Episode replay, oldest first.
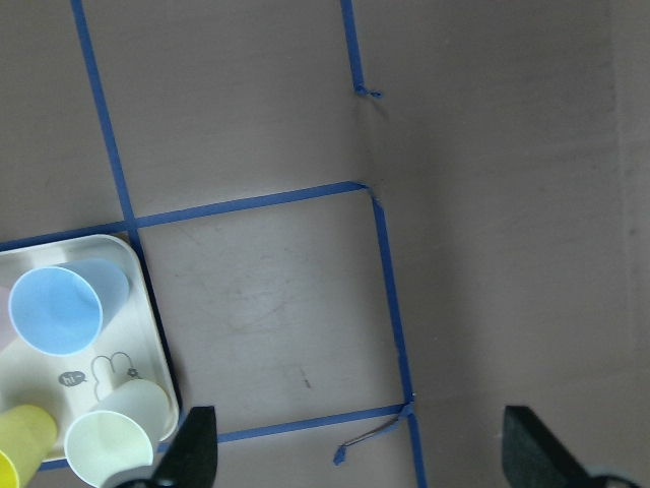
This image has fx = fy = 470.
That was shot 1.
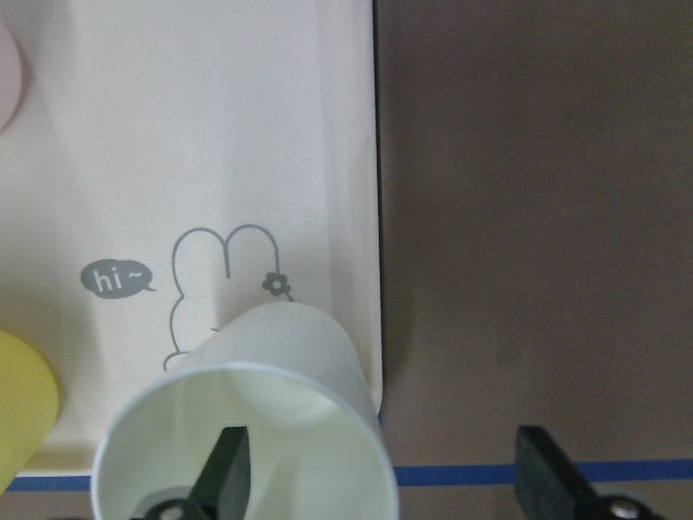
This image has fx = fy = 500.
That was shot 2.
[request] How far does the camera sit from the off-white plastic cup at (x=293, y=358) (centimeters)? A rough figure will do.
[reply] About 13 centimeters.
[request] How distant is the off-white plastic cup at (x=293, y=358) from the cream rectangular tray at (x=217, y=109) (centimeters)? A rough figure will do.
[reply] Estimated: 10 centimeters.
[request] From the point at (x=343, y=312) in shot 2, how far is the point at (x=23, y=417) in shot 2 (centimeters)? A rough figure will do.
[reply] roughly 12 centimeters
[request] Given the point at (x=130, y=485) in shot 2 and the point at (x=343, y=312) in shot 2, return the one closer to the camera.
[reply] The point at (x=130, y=485) in shot 2 is nearer.
